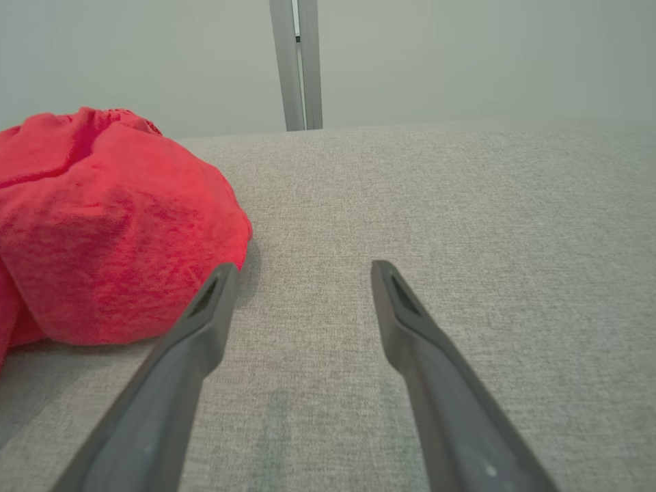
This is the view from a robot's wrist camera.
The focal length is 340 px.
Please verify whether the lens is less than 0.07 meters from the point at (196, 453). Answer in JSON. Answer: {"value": false}
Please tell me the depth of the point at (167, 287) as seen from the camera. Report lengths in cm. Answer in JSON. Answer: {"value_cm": 14.7}
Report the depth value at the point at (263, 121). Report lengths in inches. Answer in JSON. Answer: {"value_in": 26.2}
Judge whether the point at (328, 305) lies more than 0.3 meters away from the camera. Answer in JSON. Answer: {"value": false}
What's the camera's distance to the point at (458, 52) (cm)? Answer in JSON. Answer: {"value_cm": 58.9}
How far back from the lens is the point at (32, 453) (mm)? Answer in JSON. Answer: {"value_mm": 127}
